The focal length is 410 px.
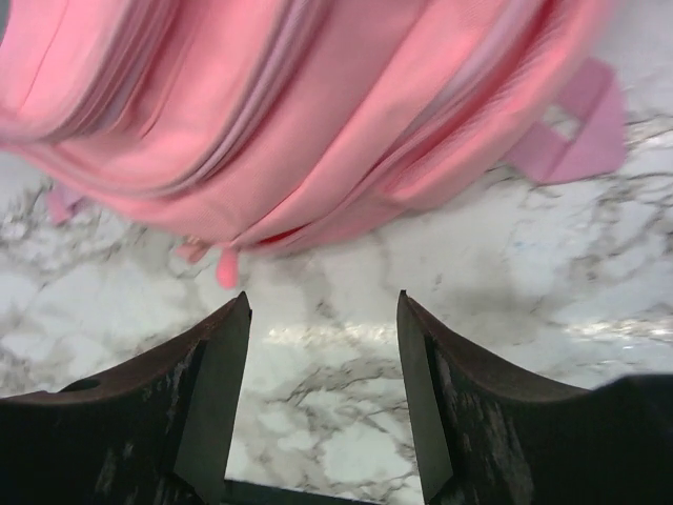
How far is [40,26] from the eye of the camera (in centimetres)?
13.2

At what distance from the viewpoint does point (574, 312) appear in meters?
0.21

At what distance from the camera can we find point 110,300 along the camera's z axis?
1.036 feet

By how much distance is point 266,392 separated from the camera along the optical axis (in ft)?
0.90

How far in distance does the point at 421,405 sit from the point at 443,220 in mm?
133

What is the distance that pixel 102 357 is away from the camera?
1.069 ft

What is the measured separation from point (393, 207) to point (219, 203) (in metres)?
0.09

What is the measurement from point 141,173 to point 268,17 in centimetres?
7.6

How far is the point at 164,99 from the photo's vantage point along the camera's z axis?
13.7 cm

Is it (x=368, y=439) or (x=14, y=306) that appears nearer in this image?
(x=368, y=439)

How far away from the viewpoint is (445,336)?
10.6 centimetres

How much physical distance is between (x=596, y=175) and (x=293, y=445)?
23.8 cm

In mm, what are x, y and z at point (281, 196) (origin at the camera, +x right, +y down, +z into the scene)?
(-22, -22, 156)

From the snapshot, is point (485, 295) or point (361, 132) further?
point (485, 295)

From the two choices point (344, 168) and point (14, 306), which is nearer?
point (344, 168)

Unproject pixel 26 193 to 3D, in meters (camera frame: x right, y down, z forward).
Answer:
(-0.258, -0.051, 0.337)

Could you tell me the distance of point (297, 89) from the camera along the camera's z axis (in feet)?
0.44

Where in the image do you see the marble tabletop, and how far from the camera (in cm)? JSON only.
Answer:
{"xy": [317, 422], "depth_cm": 26.4}
